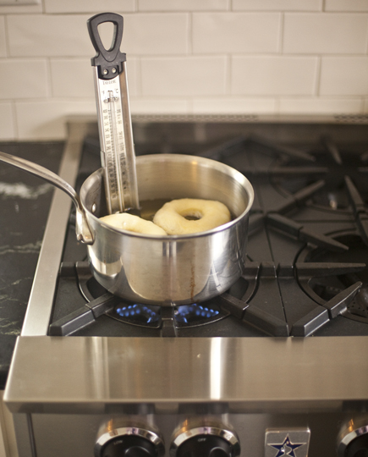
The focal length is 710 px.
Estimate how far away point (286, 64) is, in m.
1.083
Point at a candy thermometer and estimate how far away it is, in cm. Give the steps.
Pixel: (114, 116)
Edge pixels: (104, 13), (123, 211)
Size in the image = √((123 − 104)² + (211 − 13)²) = 199 px
Physical size ≈ 21.6 cm
Distance = focal length × physical size / size in the image = 710 × 21.6 / 199 = 77.1 cm
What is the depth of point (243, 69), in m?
1.088
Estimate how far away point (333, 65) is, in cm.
108.4
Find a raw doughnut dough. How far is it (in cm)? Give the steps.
Pixel: (194, 210)
Edge pixels: (153, 218), (229, 212)
Size in the image = √((229 − 153)² + (218 − 212)²) = 76 px
Physical size ≈ 8.6 cm
Distance = focal length × physical size / size in the image = 710 × 8.6 / 76 = 80.3 cm
